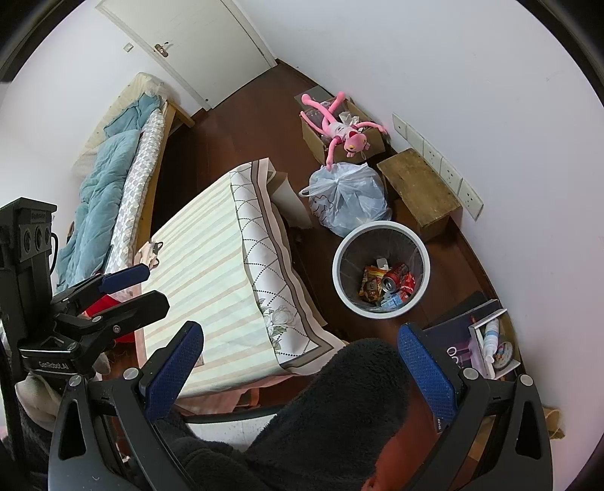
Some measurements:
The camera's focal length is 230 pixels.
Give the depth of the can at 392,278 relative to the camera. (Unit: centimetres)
Roughly 66 centimetres from the viewpoint.
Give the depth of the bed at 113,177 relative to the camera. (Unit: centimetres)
Roughly 101 centimetres from the viewpoint.
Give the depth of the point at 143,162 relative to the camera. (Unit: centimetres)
Roughly 112 centimetres from the viewpoint.
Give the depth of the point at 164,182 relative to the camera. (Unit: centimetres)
Roughly 182 centimetres from the viewpoint.
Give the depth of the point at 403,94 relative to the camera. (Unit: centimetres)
Roughly 50 centimetres from the viewpoint.
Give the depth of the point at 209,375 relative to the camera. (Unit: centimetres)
Roughly 45 centimetres from the viewpoint.
